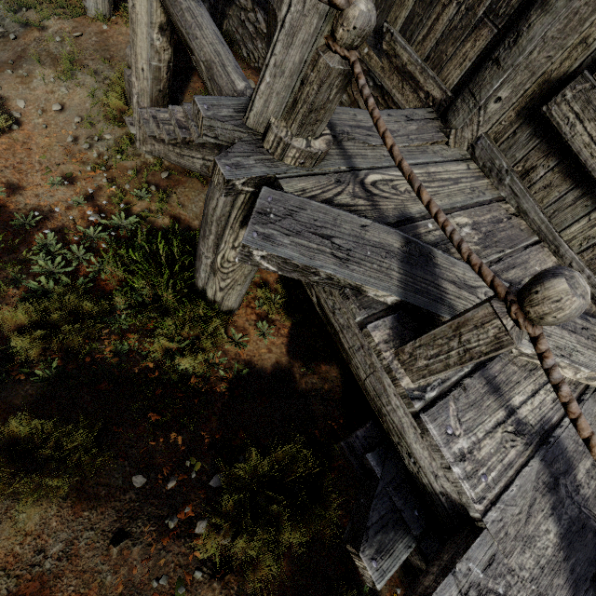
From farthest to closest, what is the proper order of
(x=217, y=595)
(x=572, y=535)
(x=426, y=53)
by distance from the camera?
(x=426, y=53), (x=217, y=595), (x=572, y=535)

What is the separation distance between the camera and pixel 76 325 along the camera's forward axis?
3.02 metres

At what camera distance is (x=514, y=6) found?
2.47 m

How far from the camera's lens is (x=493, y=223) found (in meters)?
2.57

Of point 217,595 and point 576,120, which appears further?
point 576,120

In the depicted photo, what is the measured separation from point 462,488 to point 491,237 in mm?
1921

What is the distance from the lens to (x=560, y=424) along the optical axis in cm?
180

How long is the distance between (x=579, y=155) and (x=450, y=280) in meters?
1.74

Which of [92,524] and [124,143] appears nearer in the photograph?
[92,524]

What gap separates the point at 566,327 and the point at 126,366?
3.86 metres

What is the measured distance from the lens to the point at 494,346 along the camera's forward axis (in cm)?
120

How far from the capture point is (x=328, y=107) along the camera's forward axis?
176cm

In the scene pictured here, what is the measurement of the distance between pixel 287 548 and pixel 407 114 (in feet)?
13.1

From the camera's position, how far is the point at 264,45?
489 centimetres

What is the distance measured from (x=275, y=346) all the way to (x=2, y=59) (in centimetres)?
567

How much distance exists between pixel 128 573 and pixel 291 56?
3.39m

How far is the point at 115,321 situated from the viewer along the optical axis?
10.8ft

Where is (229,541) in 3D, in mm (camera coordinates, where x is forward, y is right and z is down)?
(2332, -536, 1906)

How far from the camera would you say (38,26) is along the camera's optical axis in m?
4.21

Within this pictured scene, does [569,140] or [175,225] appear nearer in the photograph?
[569,140]

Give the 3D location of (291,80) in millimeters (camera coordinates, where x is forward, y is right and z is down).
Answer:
(1684, -39, -1228)

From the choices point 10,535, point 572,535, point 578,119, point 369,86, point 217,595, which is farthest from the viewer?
point 369,86

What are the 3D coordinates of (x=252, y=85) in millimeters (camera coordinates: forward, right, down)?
(4828, -732, -3448)
